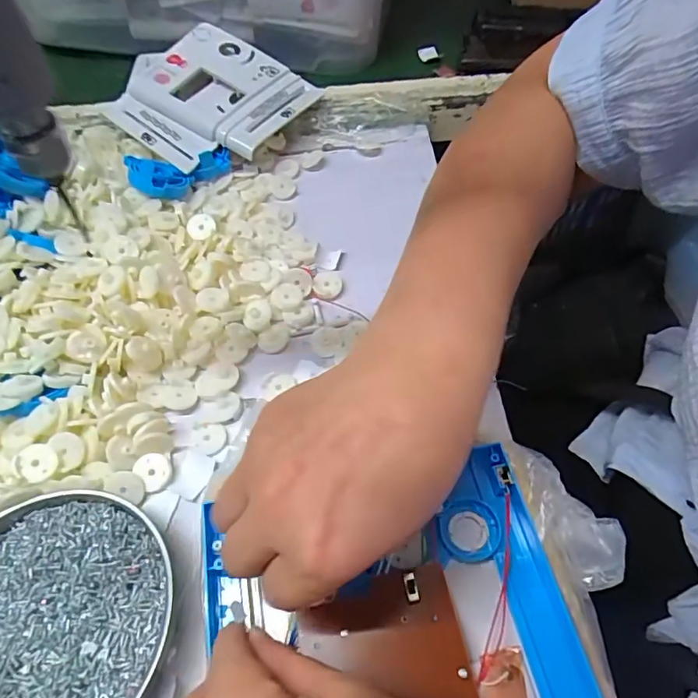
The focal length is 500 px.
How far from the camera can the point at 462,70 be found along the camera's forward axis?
0.54 meters

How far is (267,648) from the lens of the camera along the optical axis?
0.658 feet

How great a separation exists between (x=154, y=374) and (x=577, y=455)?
32.4 cm

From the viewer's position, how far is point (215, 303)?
0.37m

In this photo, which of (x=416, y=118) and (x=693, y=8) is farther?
(x=416, y=118)

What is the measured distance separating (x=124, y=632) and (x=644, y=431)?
0.34 m

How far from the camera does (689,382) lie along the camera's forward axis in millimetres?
255

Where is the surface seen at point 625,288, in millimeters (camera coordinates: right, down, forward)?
(476, -104, 864)

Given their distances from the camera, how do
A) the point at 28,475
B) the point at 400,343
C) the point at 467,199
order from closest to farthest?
the point at 400,343 < the point at 467,199 < the point at 28,475

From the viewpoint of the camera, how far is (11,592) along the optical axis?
0.27m

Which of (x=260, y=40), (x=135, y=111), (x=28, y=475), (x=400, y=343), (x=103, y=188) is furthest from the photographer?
(x=260, y=40)

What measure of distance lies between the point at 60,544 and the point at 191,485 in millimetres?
74

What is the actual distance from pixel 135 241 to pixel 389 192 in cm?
23.0

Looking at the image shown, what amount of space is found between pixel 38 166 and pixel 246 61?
34.6cm

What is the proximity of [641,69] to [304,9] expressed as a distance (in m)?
0.40

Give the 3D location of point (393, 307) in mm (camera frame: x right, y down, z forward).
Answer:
(19, -18, 217)

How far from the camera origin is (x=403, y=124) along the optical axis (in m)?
0.51

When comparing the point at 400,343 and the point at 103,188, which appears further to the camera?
the point at 103,188

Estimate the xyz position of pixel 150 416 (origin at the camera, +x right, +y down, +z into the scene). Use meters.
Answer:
(-0.125, 0.042, 0.315)

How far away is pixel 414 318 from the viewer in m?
0.21

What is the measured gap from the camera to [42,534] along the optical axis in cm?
28.2

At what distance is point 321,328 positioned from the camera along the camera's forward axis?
0.36 metres

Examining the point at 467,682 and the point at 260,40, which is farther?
the point at 260,40
